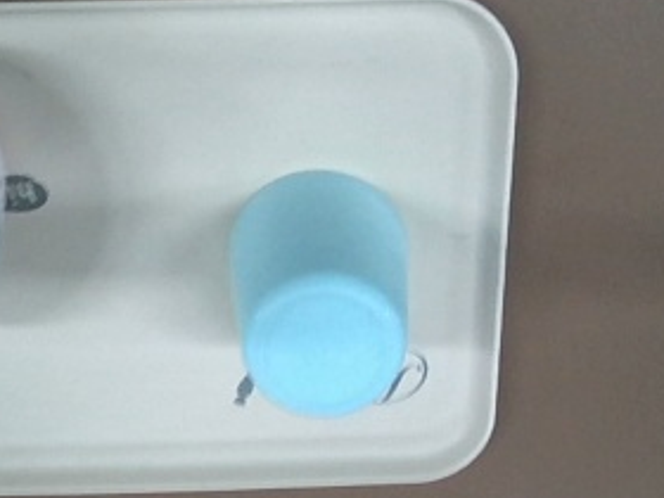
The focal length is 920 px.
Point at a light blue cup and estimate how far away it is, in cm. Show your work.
Position in the image: (321, 240)
Edge pixels: (235, 294), (406, 294)
Apparent size = 406 − 235 = 171 px
Real size ≈ 6.0 cm
Distance = focal length × real size / apparent size = 920 × 6.0 / 171 = 32.3 cm
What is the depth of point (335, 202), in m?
0.354
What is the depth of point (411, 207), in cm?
38.1
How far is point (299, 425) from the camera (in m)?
0.419
